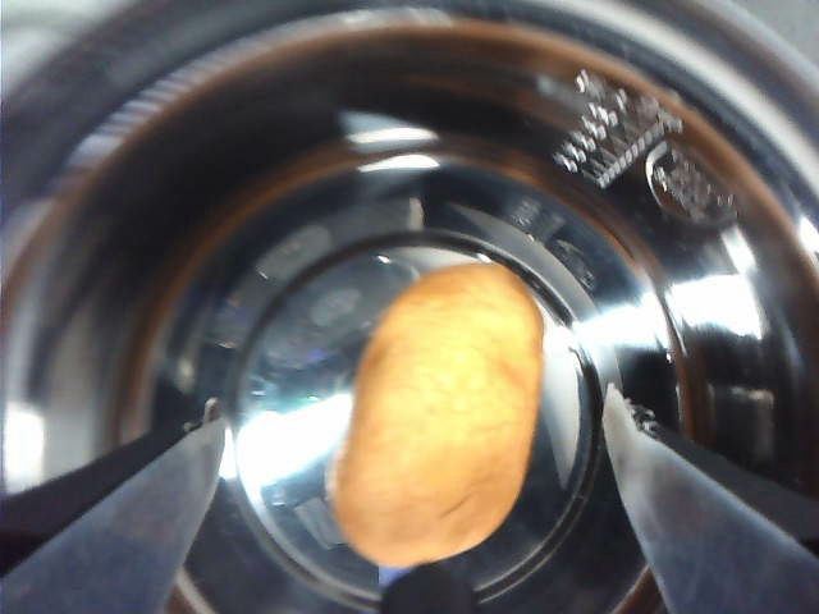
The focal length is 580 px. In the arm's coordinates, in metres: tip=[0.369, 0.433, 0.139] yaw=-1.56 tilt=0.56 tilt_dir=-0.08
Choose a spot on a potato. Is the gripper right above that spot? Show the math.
Potato: pixel (442, 409)
Where the gripper would land: (417, 416)
Gap right in the picture ≈ 0.006 m
Gap up in the picture ≈ 0.001 m
Picture right, in the arm's axes = (cos(yaw), sin(yaw)) = (cos(-1.56), sin(-1.56)) = (0.011, -1.000)
Picture up, in the arm's axes = (-sin(yaw), cos(yaw)) = (1.000, 0.011)
Move = gap right × picture right + gap up × picture up = 0.006 × (0.011, -1.000) + 0.001 × (1.000, 0.011) = (0.001, -0.006) m
Goal = tip + move = (0.369, 0.433) + (0.001, -0.006) = (0.370, 0.427) m
Distance to move = √(0.001² + (-0.006)²) = 0.006 m
Lined up (within 0.02 m)? 0.006 < 0.02, so yes
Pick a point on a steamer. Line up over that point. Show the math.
Steamer: pixel (666, 296)
Where the gripper would land: (417, 416)
Gap right in the picture ≈ 0.077 m
Gap up in the picture ≈ 0.037 m
Picture right, in the arm's axes = (cos(yaw), sin(yaw)) = (cos(-1.56), sin(-1.56)) = (0.011, -1.000)
Picture up, in the arm's axes = (-sin(yaw), cos(yaw)) = (1.000, 0.011)
Move = gap right × picture right + gap up × picture up = 0.077 × (0.011, -1.000) + 0.037 × (1.000, 0.011) = (0.038, -0.077) m
Goal = tip + move = (0.369, 0.433) + (0.038, -0.077) = (0.407, 0.356) m
Distance to move = √(0.038² + (-0.077)²) = 0.086 m
Lined up already (within 0.02 m)? 0.086 ≥ 0.02, so no
